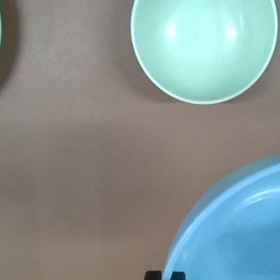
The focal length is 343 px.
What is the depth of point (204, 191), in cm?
41.7
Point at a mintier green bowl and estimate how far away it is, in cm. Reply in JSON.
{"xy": [202, 29], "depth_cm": 35.7}
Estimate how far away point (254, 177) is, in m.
0.128
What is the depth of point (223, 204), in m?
0.176
